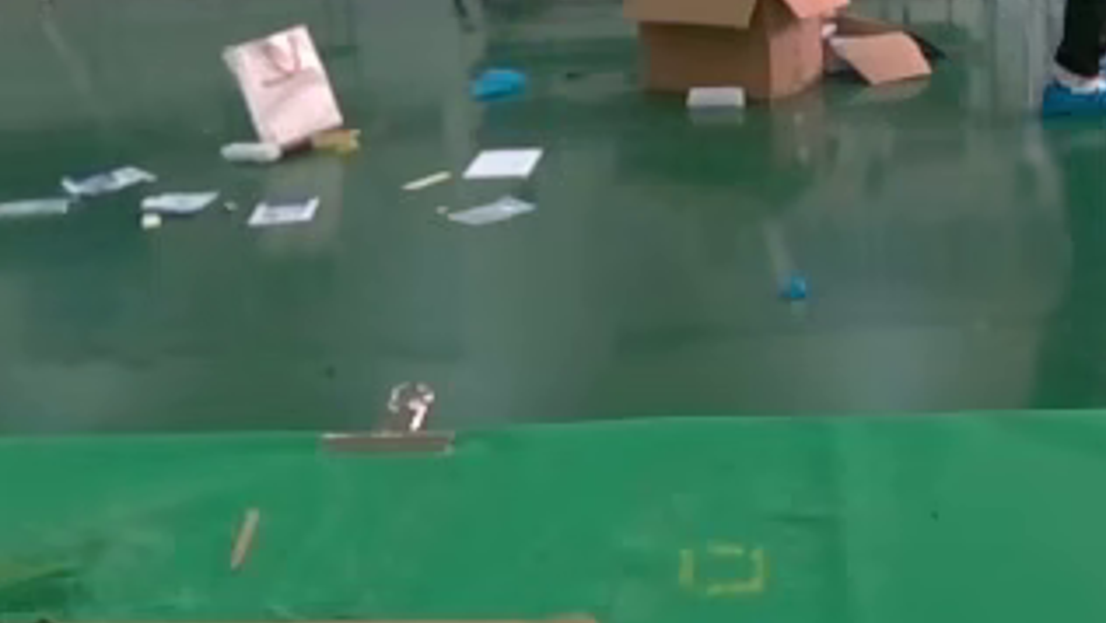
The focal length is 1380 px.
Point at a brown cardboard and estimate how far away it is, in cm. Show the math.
Location: (715, 29)
Endpoints: (642, 34), (821, 30)
Apparent size = sqrt((821 - 642)^2 + (34 - 30)^2) = 179 px
Actual size ≈ 58.2 cm
Depth = focal length * actual size / apparent size = 1380 * 58.2 / 179 = 448.7 cm
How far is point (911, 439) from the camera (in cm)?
74.3
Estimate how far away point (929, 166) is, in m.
3.98
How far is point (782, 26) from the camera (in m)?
4.32
